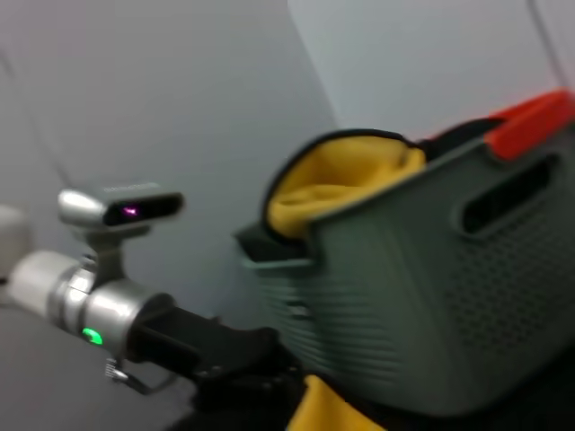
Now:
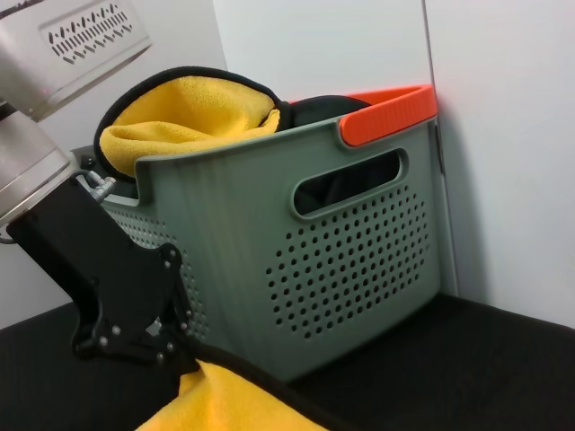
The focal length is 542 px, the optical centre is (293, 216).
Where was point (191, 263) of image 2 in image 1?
[371, 303]
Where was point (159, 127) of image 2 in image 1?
[315, 190]
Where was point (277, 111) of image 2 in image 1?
[414, 150]
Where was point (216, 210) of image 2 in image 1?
[388, 246]
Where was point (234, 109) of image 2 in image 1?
[375, 159]
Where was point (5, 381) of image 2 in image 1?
out of view
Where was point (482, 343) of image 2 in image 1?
out of view
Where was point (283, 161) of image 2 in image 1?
[440, 188]
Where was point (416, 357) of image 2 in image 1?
out of view
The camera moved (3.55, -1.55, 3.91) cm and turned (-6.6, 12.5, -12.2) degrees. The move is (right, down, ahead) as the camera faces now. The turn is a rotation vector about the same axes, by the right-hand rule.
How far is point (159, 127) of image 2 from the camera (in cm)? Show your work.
Match in image 1: (315, 190)
Lens distortion: small
With the camera's turn undone = (315, 190) rotated by (6.6, -12.5, 12.2) degrees = (208, 119)
Disparity in x = 208 - 159 = 49 px
Pixels from centre = 208 - 293 = -85 px
Depth = (focal length * move right - pixels from centre * move ahead) / disparity = (542 * 3.55 - (-85) * 3.91) / 49 = (1924.1 - (-332.35)) / 49 = 2256.45 / 49 = 46.0 cm
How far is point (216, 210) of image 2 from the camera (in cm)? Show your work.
Match in image 1: (388, 246)
Lens distortion: small
With the camera's turn undone = (388, 246) rotated by (6.6, -12.5, 12.2) degrees = (268, 190)
Disparity in x = 268 - 216 = 52 px
Pixels from centre = 268 - 293 = -25 px
Depth = (focal length * move right - pixels from centre * move ahead) / disparity = (542 * 3.55 - (-25) * 3.91) / 52 = (1924.1 - (-97.75)) / 52 = 2021.85 / 52 = 38.9 cm
